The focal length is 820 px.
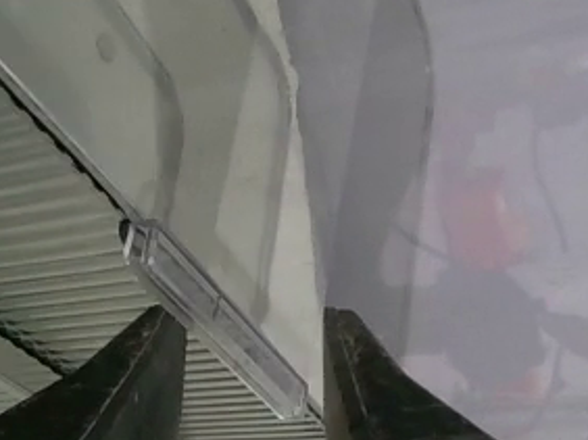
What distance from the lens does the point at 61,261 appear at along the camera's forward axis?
0.483ft

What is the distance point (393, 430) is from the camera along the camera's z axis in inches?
3.45

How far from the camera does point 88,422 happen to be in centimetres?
8.9

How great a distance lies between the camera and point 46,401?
9.6 centimetres

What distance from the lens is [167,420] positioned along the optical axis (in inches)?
4.76

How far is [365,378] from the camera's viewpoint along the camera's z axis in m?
0.105

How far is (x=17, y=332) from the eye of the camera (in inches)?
6.82

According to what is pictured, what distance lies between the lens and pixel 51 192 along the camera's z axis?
13.1cm

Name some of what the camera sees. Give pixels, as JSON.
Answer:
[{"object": "clear drawer handle", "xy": [224, 328]}]
